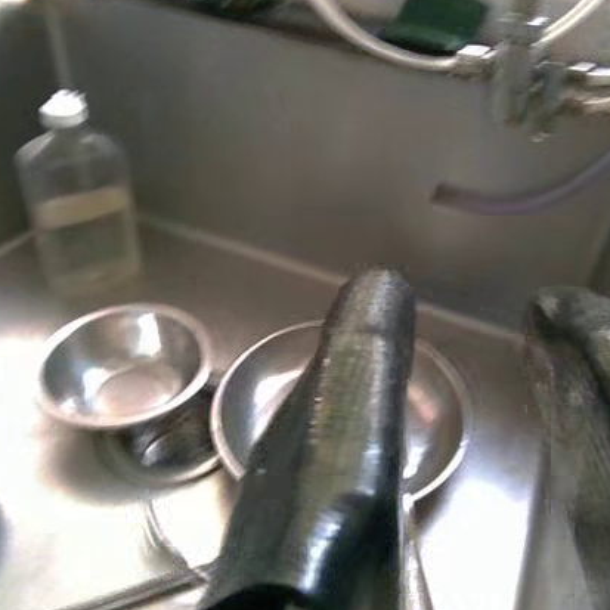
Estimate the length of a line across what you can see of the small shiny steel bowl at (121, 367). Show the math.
Real size: about 11.8 cm
Edge pixels: (42, 367), (210, 367)
Apparent size = 210 - 42 = 168 px
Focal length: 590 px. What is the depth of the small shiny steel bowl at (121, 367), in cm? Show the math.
Depth = focal length * real size / apparent size = 590 * 11.8 / 168 = 41.4 cm
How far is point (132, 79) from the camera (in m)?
0.544
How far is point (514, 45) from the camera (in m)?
0.301
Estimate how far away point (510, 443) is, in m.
0.443
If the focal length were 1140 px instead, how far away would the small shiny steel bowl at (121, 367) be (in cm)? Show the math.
Depth = focal length * real size / apparent size = 1140 * 11.8 / 168 = 80.1 cm
